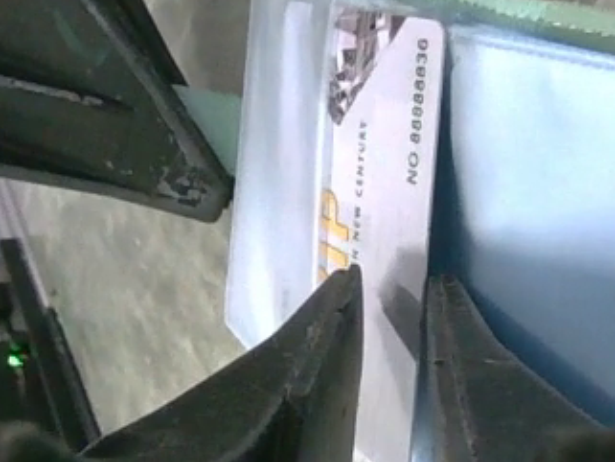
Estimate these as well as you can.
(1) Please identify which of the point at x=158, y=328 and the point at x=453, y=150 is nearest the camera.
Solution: point at x=453, y=150
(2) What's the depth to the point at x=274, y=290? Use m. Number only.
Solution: 0.194
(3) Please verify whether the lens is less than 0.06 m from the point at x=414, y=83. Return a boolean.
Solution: False
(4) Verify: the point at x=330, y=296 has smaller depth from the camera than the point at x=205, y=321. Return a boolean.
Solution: True
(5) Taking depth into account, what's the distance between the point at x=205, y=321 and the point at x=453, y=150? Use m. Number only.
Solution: 0.153
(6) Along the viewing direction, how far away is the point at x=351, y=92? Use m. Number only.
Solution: 0.155
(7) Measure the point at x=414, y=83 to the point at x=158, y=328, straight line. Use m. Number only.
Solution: 0.198
